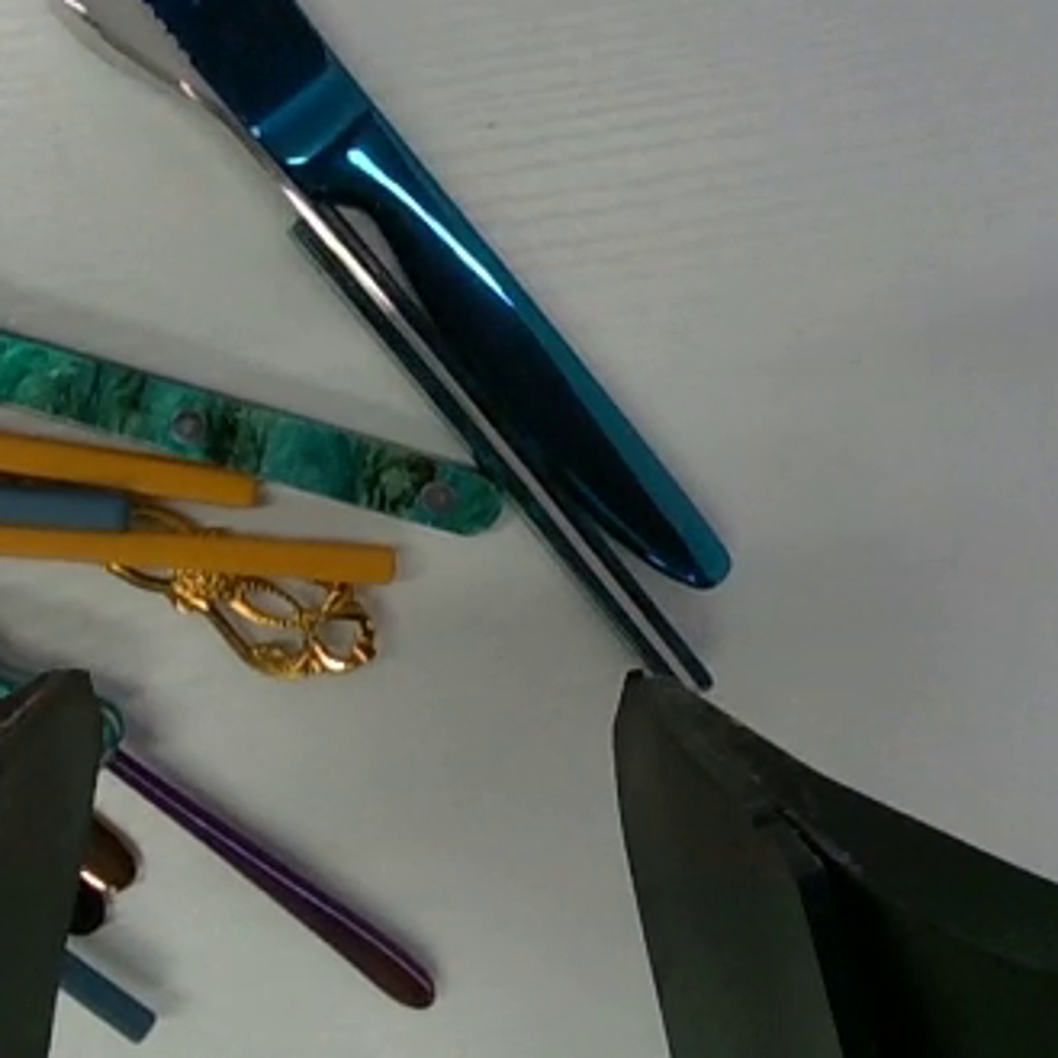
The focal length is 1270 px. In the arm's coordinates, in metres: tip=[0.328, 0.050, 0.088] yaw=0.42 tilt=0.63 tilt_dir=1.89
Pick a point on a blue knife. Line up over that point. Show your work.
Blue knife: pixel (271, 78)
Spot straight below the gripper: (325, 540)
Offset right in the picture ≈ -0.007 m
Offset up in the picture ≈ 0.079 m
Picture right, in the arm's axes = (cos(yaw), sin(yaw)) = (cos(0.42), sin(0.42)) = (0.913, 0.408)
Picture up, in the arm's axes = (-sin(yaw), cos(yaw)) = (-0.408, 0.913)
Move = offset right * picture right + offset up * picture up = -0.007 * (0.913, 0.408) + 0.079 * (-0.408, 0.913) = (-0.039, 0.069) m
New position = tip + move = (0.328, 0.050) + (-0.039, 0.069) = (0.289, 0.119) m
Distance to move = sqrt((-0.039)^2 + 0.069^2) = 0.079 m
Already lined up (within 0.02 m)? 0.079 >= 0.02, so no
